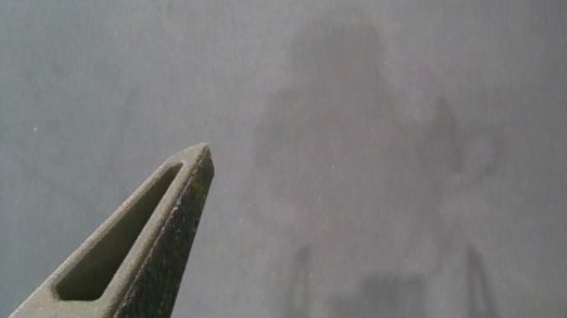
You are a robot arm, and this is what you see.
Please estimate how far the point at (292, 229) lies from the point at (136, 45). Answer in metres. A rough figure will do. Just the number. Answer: 0.17
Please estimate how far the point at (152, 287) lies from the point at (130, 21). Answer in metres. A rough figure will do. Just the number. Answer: 0.31
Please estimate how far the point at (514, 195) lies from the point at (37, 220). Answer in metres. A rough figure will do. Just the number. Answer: 0.32
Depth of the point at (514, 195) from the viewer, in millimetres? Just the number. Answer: 293
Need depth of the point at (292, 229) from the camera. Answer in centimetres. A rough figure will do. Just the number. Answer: 32
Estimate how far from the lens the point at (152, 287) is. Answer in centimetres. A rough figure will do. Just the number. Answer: 9
